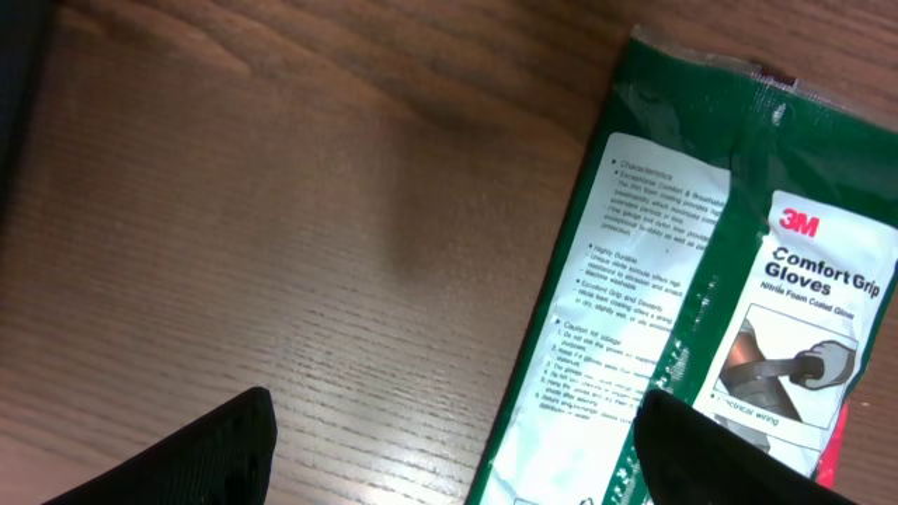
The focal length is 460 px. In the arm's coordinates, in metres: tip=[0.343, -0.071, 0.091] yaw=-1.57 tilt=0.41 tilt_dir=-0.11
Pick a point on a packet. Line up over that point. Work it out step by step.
Packet: at (719, 285)
Where the gripper would land: (438, 318)
Offset right in the picture ≈ 0.110 m
Offset up in the picture ≈ 0.018 m
Picture right, in the arm's axes = (cos(yaw), sin(yaw)) = (cos(-1.57), sin(-1.57)) = (0.001, -1.000)
Picture up, in the arm's axes = (-sin(yaw), cos(yaw)) = (1.000, 0.001)
Move = offset right × picture right + offset up × picture up = 0.110 × (0.001, -1.000) + 0.018 × (1.000, 0.001) = (0.018, -0.110) m
New position = tip + move = (0.343, -0.071) + (0.018, -0.110) = (0.361, -0.181) m
Distance to move = √(0.018² + (-0.110)²) = 0.111 m
Lined up before the move (within 0.02 m)? 0.111 ≥ 0.02, so no
